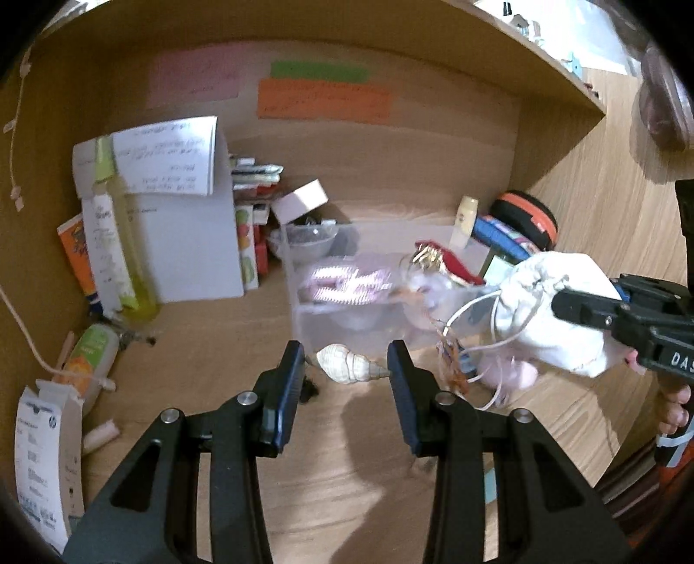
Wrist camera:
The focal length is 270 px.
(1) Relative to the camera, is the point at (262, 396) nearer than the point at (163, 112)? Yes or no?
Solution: yes
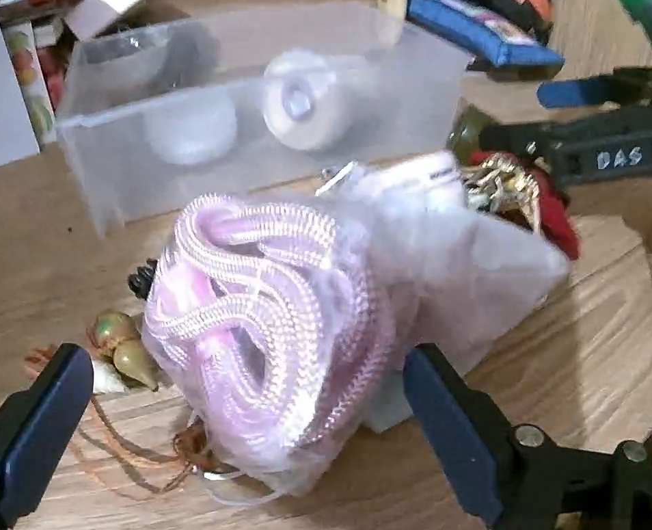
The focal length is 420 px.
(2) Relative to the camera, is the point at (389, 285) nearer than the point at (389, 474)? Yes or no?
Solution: yes
